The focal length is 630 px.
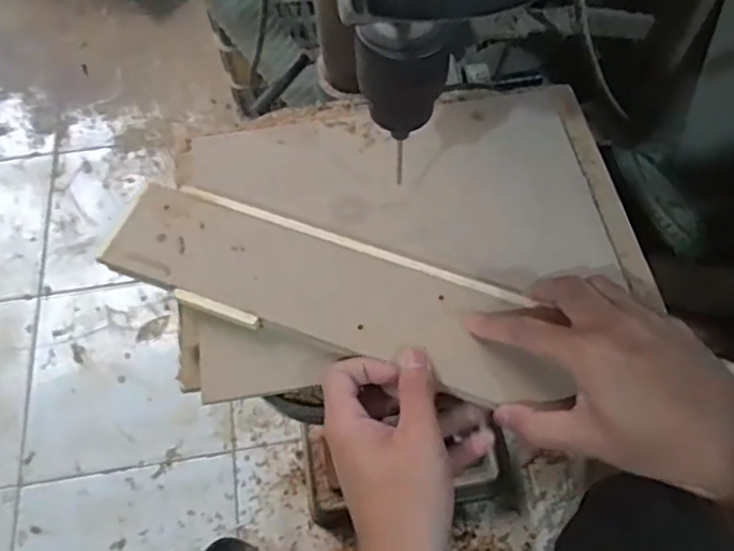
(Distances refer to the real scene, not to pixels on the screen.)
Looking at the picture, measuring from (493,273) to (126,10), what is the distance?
1269 mm

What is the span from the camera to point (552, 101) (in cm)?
51.0

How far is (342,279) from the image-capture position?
1.321 feet

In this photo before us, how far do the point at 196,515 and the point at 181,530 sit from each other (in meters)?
0.03

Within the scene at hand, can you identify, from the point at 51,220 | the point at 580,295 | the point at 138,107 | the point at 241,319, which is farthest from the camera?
the point at 138,107

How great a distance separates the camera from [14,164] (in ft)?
3.82

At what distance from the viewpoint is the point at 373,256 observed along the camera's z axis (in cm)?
41.0

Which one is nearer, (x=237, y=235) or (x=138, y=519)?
(x=237, y=235)

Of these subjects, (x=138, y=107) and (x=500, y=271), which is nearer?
(x=500, y=271)

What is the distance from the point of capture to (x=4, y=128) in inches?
47.57

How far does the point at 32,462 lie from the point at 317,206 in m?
0.70

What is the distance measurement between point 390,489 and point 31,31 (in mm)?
1428

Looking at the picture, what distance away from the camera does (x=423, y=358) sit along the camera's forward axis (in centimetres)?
37.0

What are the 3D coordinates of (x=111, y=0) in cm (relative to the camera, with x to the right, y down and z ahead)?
(-56.2, -60.6, 139.3)

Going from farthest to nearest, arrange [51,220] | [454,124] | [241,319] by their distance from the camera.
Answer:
[51,220] → [454,124] → [241,319]

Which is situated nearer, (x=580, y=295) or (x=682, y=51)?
(x=580, y=295)

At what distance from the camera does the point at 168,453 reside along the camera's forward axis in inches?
35.41

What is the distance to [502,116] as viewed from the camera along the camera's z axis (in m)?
0.48

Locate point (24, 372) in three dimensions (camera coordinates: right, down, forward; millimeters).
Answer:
(-520, 147, 958)

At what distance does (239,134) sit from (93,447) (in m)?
0.63

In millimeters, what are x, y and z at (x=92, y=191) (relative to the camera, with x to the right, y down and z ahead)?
(-491, -151, 1131)

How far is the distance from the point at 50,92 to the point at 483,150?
3.642 ft

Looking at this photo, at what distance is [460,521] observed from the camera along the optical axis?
2.767 ft
